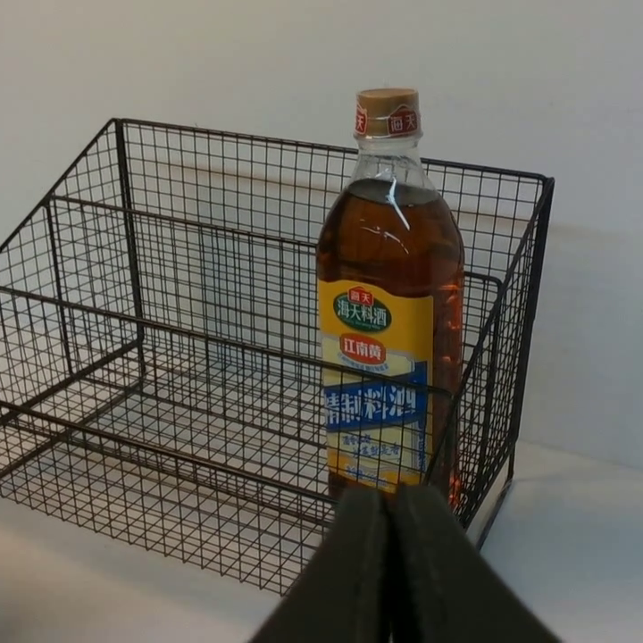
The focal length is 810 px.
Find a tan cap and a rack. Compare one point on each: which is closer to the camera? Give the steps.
Tan cap: at (385, 105), depth ≈ 42.4 cm
Rack: at (107, 376), depth ≈ 77.8 cm
Depths: 42.4 < 77.8
Closer to the camera: tan cap
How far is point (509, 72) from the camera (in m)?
0.57
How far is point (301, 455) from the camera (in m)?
0.66
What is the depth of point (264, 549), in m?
0.56
